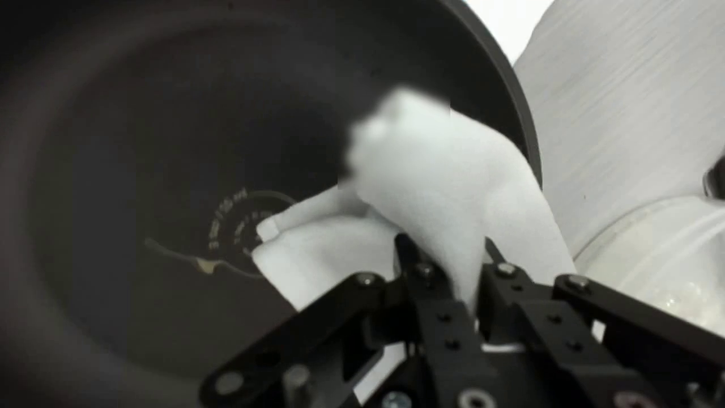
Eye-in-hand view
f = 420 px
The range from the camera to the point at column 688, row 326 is 0.106 meters.
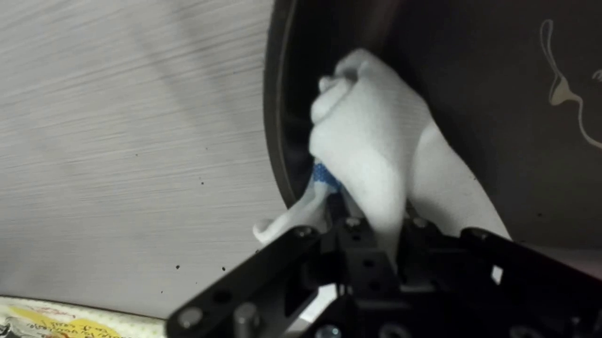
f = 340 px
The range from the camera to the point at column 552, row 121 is 0.161 meters.
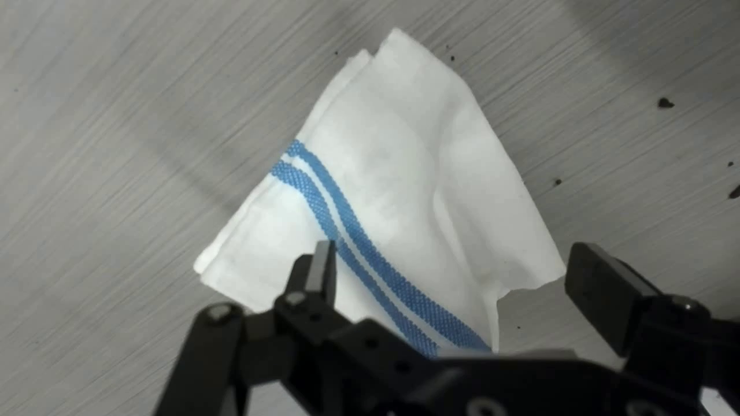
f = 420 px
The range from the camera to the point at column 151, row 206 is 0.227 meters.
